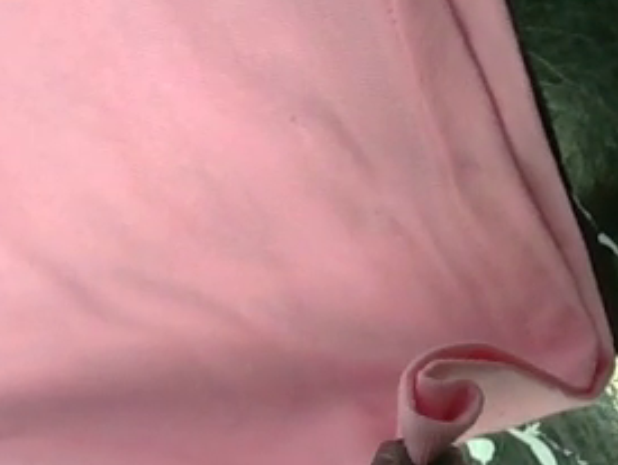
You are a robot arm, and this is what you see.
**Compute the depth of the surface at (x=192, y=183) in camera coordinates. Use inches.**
8.5

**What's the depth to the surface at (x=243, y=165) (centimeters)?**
20.6

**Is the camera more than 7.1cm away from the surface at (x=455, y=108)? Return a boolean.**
true

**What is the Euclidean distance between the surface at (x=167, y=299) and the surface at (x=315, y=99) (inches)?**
2.8

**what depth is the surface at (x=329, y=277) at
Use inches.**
8.0

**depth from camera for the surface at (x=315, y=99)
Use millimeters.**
191

